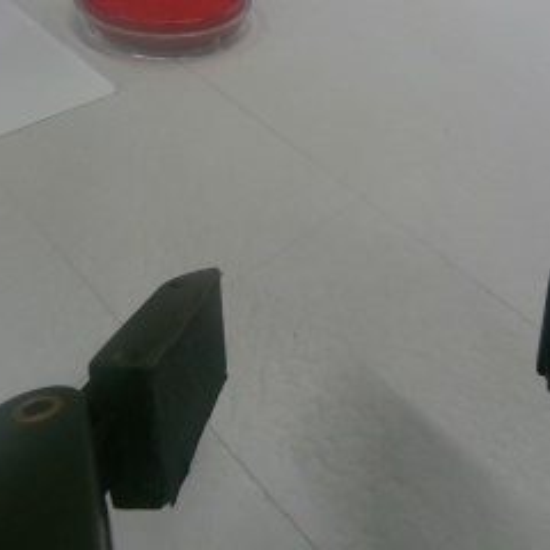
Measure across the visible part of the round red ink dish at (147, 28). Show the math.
Real size ≈ 6.9 cm
Opposite edges: (88, 28), (244, 28)
Size in pixels = 244 − 88 = 156 px
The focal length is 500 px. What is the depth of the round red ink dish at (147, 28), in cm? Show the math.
Depth = focal length × real size / size in pixels = 500 × 6.9 / 156 = 22.1 cm
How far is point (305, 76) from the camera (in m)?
0.23
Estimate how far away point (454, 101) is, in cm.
22.9
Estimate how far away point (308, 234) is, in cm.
16.8
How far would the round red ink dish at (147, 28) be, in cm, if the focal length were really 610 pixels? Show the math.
Depth = focal length × real size / size in pixels = 610 × 6.9 / 156 = 27.0 cm
